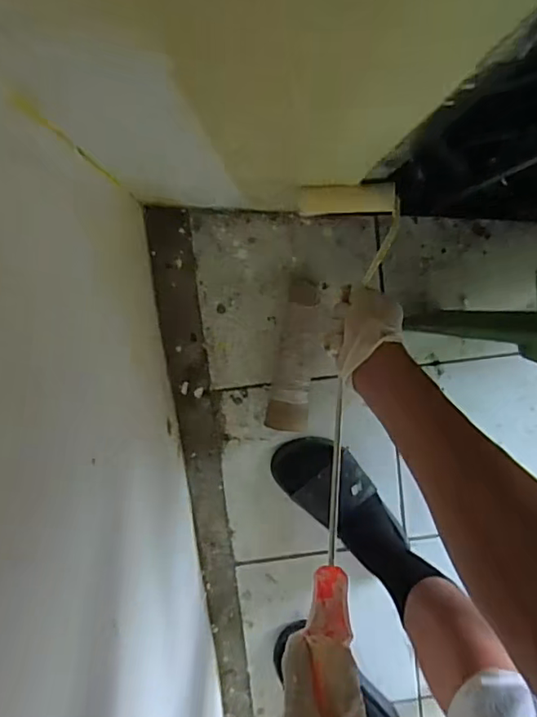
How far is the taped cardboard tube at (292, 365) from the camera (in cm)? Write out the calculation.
Endpoints: (305, 277), (285, 432)
Real size: about 25.0 cm
Size in the image = sqrt((305 - 285)^2 + (432 - 277)^2) = 156 px
Focal length: about 560 px
Distance = focal length * real size / size in the image = 560 * 25.0 / 156 = 89.7 cm
